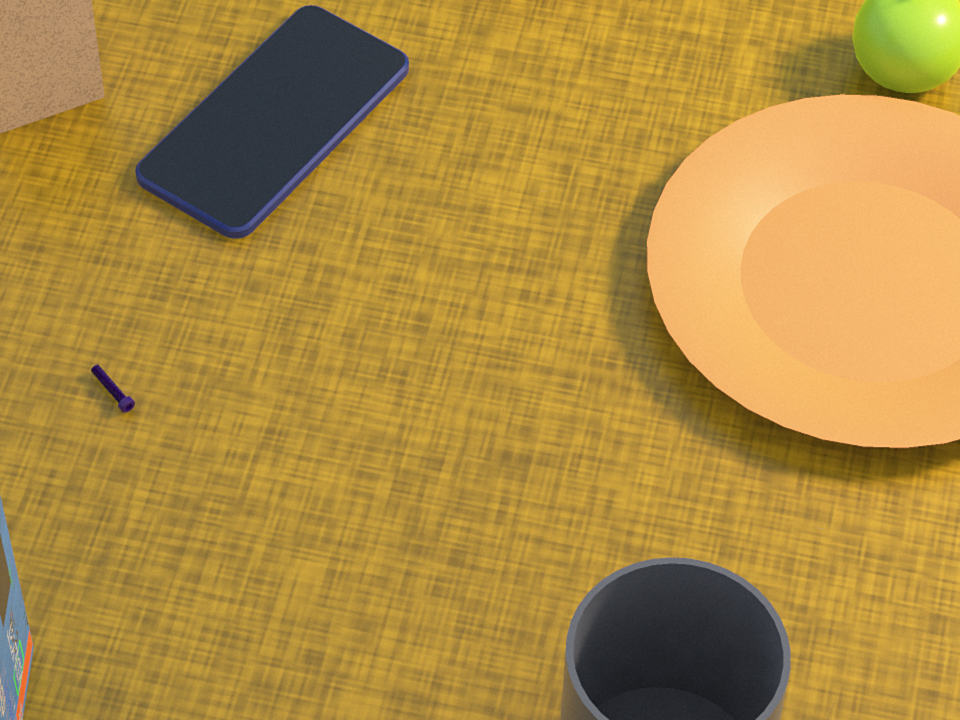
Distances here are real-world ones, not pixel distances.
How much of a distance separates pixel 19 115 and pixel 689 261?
35.0 centimetres

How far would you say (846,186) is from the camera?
1.430 metres

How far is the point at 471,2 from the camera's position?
4.945ft

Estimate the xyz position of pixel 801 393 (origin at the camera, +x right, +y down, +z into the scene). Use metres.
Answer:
(0.152, 0.016, 1.343)

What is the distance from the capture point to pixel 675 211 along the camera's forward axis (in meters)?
1.404

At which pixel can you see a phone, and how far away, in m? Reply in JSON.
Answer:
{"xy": [272, 121], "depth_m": 1.444}

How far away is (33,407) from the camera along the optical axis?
4.416 ft

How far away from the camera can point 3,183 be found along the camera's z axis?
56.22 inches

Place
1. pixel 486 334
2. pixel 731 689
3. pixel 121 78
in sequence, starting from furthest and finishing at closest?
pixel 121 78, pixel 486 334, pixel 731 689

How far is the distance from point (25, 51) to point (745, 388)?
0.396 metres

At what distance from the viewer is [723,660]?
1220 mm

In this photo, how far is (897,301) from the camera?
1.386 metres

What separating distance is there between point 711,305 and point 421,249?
14.8cm

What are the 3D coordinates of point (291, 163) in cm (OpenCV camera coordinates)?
(-9.5, -9.9, 142.8)

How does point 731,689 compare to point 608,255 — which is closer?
point 731,689

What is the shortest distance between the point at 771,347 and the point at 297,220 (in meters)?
0.245

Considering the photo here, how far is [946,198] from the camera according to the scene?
1.424 metres

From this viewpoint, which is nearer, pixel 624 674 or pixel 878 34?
pixel 624 674
